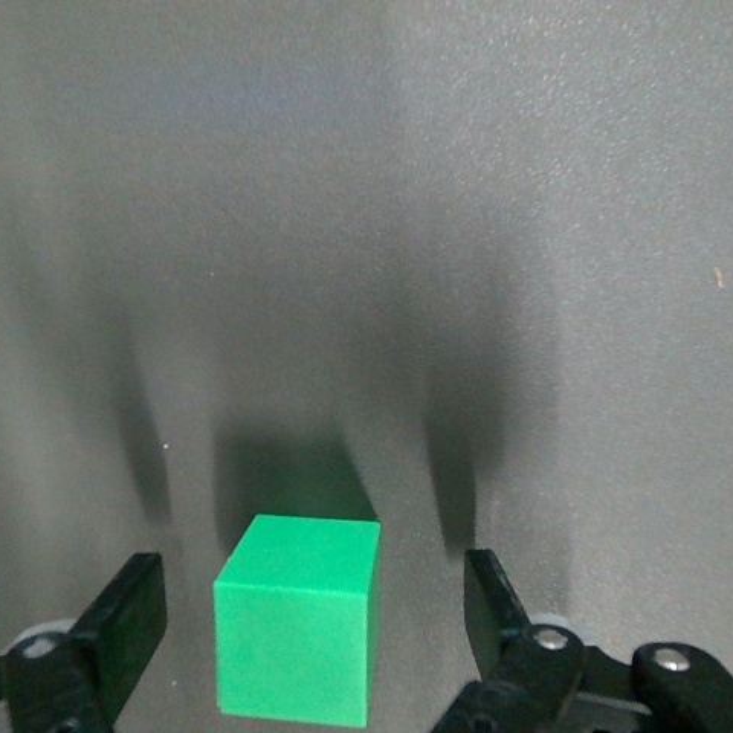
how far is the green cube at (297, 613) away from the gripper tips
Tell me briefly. approx 0.033 meters
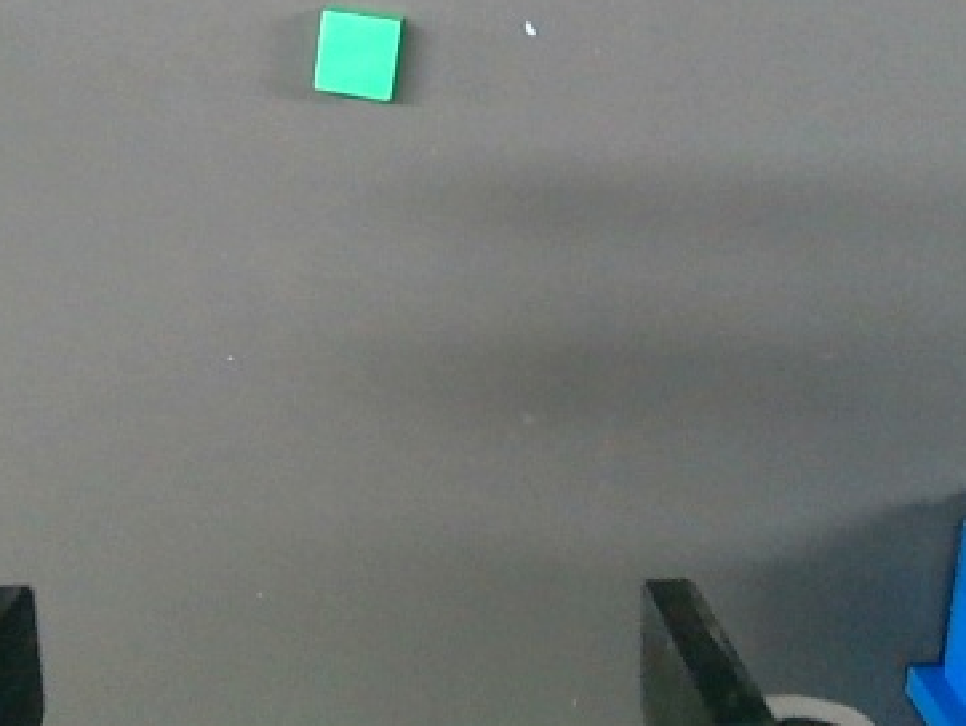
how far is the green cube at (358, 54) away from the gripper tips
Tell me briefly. approx 0.343 meters
